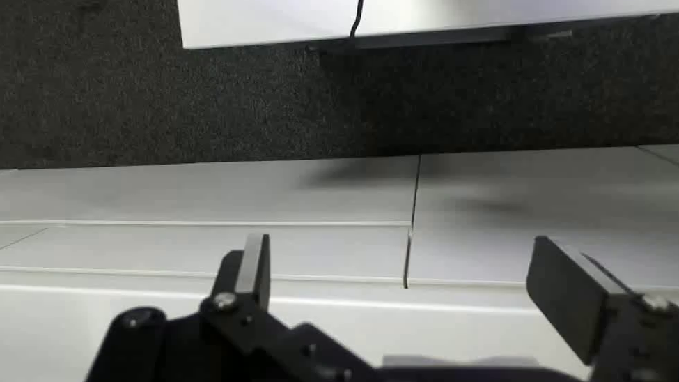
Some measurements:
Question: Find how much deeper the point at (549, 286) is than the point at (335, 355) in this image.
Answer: 6.6 centimeters

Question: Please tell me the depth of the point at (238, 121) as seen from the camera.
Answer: 126.9 centimeters

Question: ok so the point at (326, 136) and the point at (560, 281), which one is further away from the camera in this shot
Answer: The point at (326, 136)

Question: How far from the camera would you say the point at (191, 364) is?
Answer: 10.9 centimeters

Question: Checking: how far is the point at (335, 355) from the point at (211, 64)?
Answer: 123.7 centimeters

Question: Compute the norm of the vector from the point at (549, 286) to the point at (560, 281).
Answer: 0.6 centimeters

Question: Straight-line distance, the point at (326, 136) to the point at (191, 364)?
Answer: 115.2 centimeters

